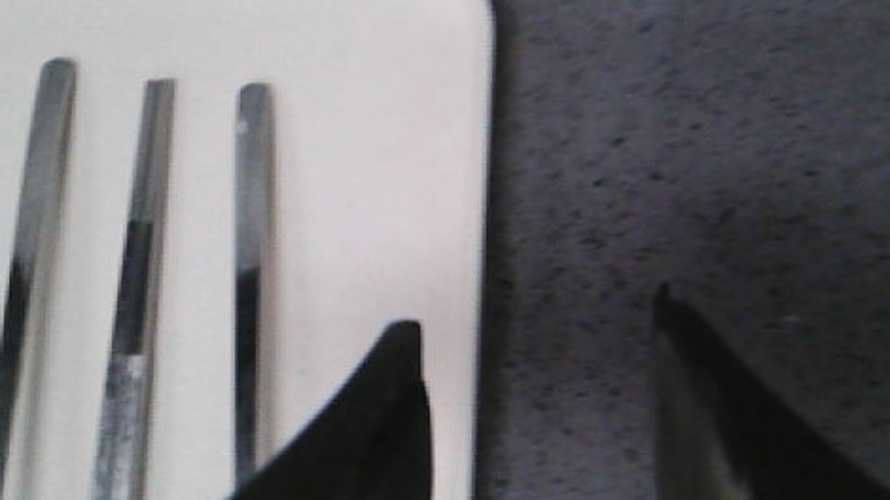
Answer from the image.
In the camera image, which side of the thin shiny metal handle at (42, 186), right or left, is the one farther from the gripper?
left
Turn this photo upside down. Is the thin shiny metal handle at (42, 186) then to the left or right of the gripper?
right
